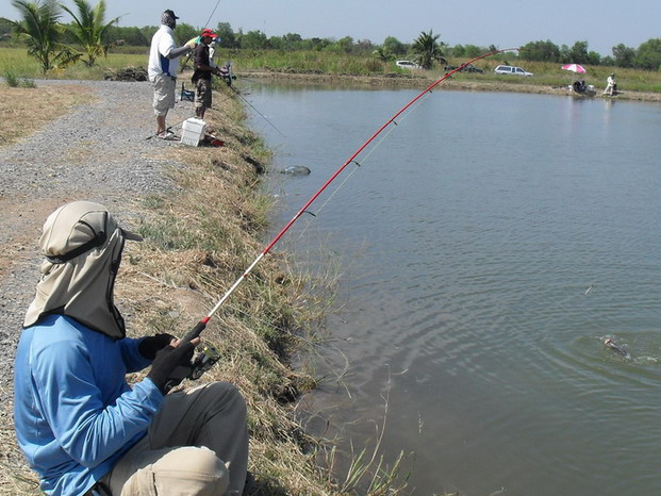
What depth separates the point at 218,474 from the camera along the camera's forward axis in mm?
2694

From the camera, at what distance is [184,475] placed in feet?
8.73

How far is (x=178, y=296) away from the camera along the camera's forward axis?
5543 mm

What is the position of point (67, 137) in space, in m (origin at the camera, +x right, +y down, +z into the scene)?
(-4.15, -1.74, 11.98)

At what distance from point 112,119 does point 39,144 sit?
133 inches

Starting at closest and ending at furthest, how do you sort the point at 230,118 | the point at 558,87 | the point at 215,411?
the point at 215,411 → the point at 230,118 → the point at 558,87

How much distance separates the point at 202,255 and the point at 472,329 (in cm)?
248

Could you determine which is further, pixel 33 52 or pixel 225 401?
pixel 33 52

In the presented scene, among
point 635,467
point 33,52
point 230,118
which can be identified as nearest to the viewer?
point 635,467

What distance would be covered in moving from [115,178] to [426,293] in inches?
156

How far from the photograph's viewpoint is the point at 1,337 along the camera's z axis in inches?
177

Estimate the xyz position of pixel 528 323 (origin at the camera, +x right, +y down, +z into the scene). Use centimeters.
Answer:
(184, 70, 692)

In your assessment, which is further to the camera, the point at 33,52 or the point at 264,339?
the point at 33,52

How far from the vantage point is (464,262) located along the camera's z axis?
28.4ft

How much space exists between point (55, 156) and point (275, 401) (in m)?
6.82

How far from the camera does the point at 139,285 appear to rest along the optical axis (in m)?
5.55

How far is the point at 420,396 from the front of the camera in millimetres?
5475

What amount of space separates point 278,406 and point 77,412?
7.78 ft

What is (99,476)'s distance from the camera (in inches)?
107

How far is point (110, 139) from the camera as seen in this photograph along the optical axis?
11.8 meters

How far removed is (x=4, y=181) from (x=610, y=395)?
6.74 metres

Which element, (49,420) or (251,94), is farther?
(251,94)

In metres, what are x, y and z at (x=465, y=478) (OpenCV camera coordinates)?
(0.82, 1.39, 4.52)
